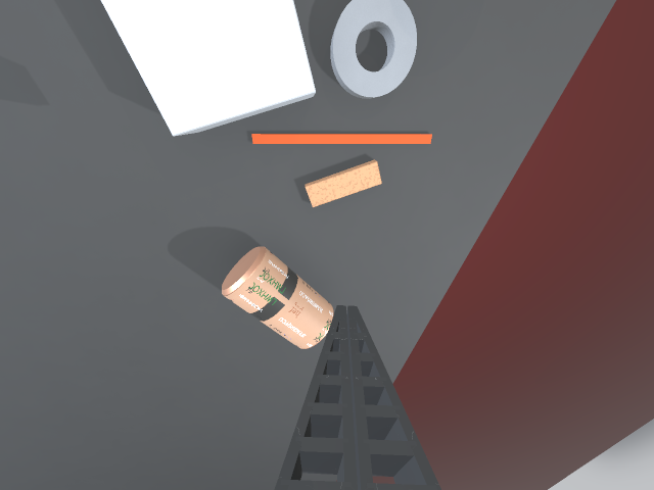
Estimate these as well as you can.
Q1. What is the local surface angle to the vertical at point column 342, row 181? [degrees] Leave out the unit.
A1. 89

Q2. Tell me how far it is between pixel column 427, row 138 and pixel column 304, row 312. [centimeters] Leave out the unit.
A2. 22

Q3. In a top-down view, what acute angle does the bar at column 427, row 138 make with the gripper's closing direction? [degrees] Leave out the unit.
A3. 2

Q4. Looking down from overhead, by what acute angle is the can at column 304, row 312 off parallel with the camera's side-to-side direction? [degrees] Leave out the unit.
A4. 50

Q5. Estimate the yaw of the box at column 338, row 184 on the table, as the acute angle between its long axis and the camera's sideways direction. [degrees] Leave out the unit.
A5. 18

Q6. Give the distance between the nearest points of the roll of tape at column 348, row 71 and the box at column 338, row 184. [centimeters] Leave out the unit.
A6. 6

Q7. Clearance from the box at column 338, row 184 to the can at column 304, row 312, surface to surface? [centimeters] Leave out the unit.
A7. 7

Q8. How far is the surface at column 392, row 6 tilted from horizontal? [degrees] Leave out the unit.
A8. 0

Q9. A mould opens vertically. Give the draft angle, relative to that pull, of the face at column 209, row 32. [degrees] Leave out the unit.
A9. 90

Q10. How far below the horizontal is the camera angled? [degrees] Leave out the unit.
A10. 62

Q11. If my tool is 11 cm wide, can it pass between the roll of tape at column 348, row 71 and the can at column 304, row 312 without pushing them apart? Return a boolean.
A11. true

